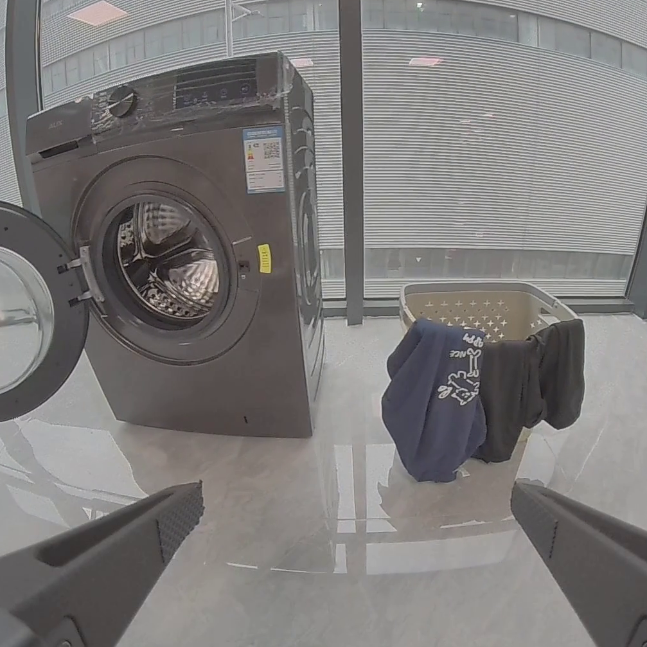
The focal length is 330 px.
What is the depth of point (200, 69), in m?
0.452
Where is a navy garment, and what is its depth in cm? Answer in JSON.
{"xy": [431, 403], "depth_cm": 61.1}
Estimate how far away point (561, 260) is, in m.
1.423
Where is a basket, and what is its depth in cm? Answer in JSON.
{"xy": [508, 310], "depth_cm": 85.9}
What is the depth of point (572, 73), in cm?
103.9
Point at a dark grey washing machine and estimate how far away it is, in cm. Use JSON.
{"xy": [169, 252], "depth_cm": 90.3}
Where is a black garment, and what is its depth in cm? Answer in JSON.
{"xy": [512, 403], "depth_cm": 64.1}
